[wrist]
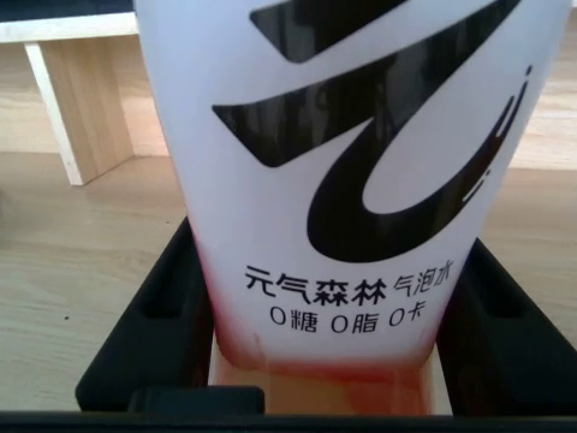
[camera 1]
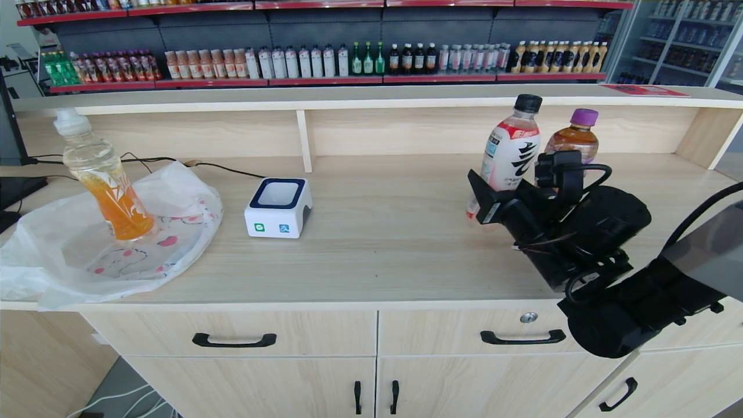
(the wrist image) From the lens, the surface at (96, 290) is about 11 in away.
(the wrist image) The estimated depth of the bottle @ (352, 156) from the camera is 2 in.
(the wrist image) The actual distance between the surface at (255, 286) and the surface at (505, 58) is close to 2 in.
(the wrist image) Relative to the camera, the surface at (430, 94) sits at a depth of 2 in.
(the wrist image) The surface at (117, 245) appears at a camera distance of 13 in.
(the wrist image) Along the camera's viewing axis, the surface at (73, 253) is 13 in out.
